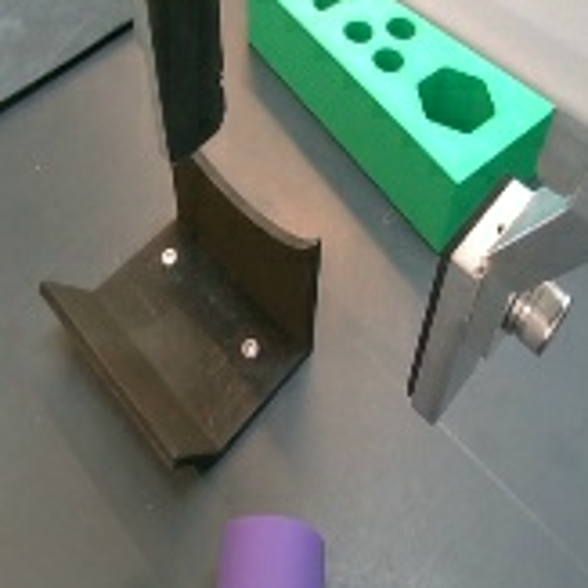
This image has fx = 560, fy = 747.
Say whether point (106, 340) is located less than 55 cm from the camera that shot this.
yep
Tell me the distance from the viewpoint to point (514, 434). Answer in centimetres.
The depth is 32.3 cm.
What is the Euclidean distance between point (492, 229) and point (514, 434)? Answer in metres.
Somewhere around 0.238 m.
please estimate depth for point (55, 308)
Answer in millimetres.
Roughly 310 mm from the viewpoint.
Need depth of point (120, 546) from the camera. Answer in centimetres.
Close to 28.3 cm.
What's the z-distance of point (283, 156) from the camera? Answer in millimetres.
428 mm or so.
